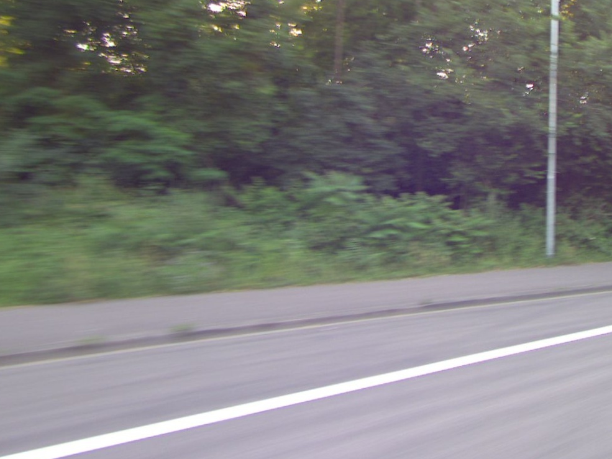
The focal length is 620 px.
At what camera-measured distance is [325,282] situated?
1184 cm

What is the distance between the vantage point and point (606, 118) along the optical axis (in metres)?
16.4

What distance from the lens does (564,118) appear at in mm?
15824

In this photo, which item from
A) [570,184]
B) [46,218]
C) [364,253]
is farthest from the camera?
[570,184]

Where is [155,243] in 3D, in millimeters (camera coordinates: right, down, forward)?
(-2546, 224, 11099)

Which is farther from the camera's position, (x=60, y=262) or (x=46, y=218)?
(x=46, y=218)

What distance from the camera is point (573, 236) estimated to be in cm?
1705

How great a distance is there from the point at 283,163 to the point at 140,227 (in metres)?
4.26

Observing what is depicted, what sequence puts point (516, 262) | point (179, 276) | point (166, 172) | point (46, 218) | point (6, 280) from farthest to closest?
1. point (166, 172)
2. point (516, 262)
3. point (46, 218)
4. point (179, 276)
5. point (6, 280)

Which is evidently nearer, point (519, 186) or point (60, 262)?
point (60, 262)

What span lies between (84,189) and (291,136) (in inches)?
192

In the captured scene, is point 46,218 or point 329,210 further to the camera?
point 329,210

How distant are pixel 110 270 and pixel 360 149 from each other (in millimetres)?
7638

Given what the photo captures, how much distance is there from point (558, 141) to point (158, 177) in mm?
11159

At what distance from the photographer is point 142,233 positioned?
11.0 m

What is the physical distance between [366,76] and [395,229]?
498 cm

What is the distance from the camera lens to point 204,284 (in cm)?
1125

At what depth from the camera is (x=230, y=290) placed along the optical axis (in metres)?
10.8

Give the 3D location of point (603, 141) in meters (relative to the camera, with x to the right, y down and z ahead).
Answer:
(9.19, -2.62, 17.95)

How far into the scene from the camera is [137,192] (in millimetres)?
15576

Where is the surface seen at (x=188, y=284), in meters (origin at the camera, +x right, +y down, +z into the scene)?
(-1.88, 0.85, 10.51)

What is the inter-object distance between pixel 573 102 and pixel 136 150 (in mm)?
12278

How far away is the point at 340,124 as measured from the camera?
15377 millimetres
